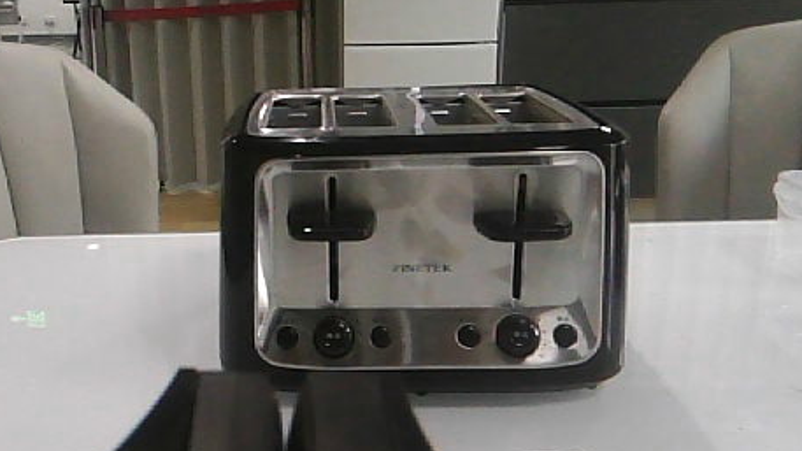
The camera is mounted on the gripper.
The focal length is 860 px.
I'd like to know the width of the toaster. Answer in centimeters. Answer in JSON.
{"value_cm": 25.0}

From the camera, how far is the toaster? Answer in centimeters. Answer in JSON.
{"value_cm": 53.5}

